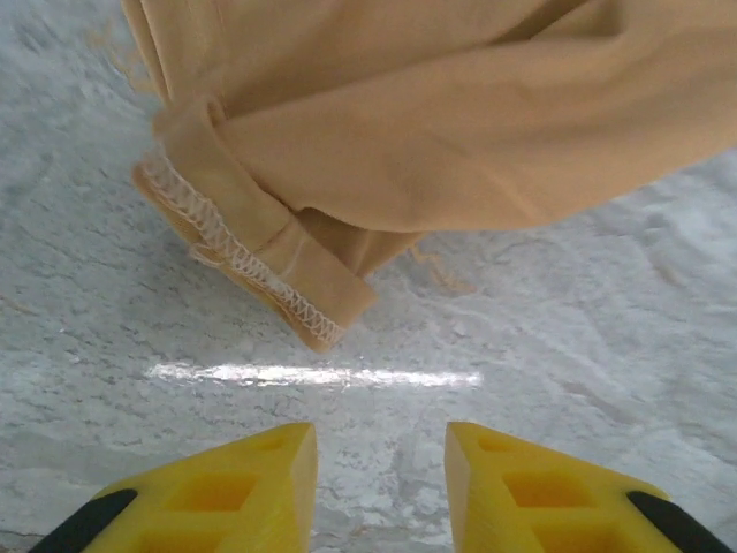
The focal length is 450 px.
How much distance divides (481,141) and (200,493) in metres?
0.107

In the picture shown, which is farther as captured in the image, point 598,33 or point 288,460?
point 598,33

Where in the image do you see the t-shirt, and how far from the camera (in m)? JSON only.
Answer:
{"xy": [461, 127], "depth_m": 0.124}

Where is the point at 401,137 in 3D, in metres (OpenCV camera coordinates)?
(0.007, -0.037, 0.120)

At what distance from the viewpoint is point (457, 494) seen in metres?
0.078

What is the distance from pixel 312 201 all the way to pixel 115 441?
0.296 feet

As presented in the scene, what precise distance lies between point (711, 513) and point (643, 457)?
64 mm

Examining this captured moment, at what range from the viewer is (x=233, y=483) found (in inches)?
2.83

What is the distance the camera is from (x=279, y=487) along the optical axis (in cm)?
6.5

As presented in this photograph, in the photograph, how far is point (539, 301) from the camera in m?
0.158

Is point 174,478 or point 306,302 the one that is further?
point 306,302

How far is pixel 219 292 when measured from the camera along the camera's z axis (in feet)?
0.416

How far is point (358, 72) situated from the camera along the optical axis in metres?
0.119

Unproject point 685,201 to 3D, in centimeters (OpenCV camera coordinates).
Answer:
(11.6, -2.8, 16.6)

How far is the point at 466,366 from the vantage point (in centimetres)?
15.6

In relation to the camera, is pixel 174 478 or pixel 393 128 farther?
pixel 393 128

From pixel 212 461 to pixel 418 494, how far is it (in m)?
0.112

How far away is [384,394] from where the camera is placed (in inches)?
5.89
